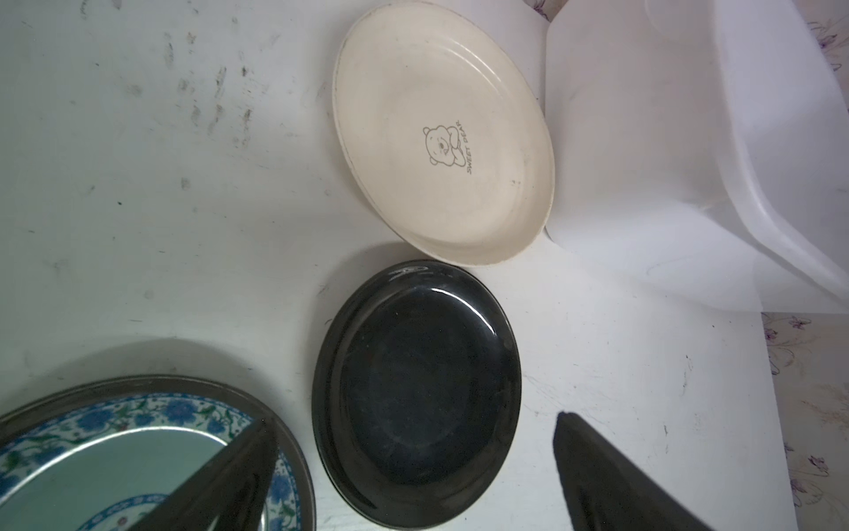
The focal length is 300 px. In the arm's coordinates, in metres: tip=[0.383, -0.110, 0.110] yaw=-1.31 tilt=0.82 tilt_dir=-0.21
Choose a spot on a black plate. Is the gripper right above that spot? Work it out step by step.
Black plate: at (417, 384)
Spot straight below the gripper: (347, 392)
Gap right in the image: about 0.049 m
Gap up in the image: about -0.001 m
Image right, in the arm's axes = (cos(yaw), sin(yaw)) = (cos(-1.31), sin(-1.31)) = (0.258, -0.966)
Image up, in the arm's axes = (-sin(yaw), cos(yaw)) = (0.966, 0.258)
Move = gap right * image right + gap up * image up = 0.049 * (0.258, -0.966) + (-0.001) * (0.966, 0.258) = (0.012, -0.048) m
Target = tip + move = (0.383, -0.110) + (0.012, -0.048) = (0.395, -0.158) m
Length of the move = sqrt(0.012^2 + (-0.048)^2) = 0.049 m
Lined up (within 0.02 m)? 0.049 >= 0.02, so no
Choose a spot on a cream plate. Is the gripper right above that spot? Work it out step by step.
Cream plate: at (443, 131)
Spot straight below the gripper: (347, 392)
Gap right in the image: about 0.072 m
Gap up in the image: about 0.185 m
Image right, in the arm's axes = (cos(yaw), sin(yaw)) = (cos(-1.31), sin(-1.31)) = (0.258, -0.966)
Image up, in the arm's axes = (-sin(yaw), cos(yaw)) = (0.966, 0.258)
Move = gap right * image right + gap up * image up = 0.072 * (0.258, -0.966) + 0.185 * (0.966, 0.258) = (0.197, -0.022) m
Target = tip + move = (0.383, -0.110) + (0.197, -0.022) = (0.580, -0.132) m
Length of the move = sqrt(0.197^2 + (-0.022)^2) = 0.198 m
Lined up (within 0.02 m)? 0.198 >= 0.02, so no
